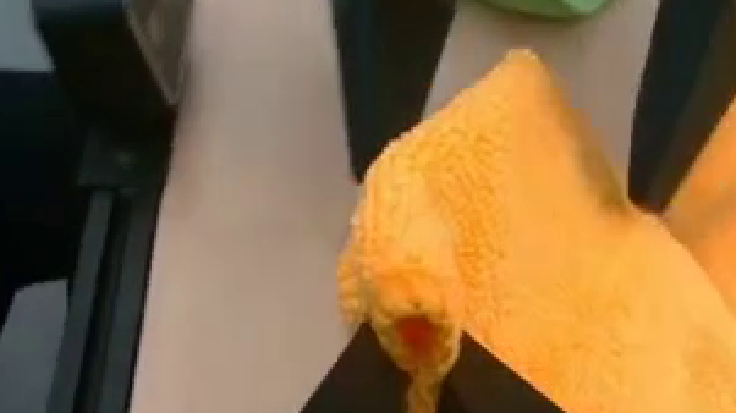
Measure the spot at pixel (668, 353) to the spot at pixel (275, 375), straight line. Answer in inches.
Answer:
3.7 inches
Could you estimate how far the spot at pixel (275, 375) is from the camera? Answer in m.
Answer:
0.195 meters
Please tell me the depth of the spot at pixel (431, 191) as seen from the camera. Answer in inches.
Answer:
4.5 inches
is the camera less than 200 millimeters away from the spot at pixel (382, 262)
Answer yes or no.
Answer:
yes
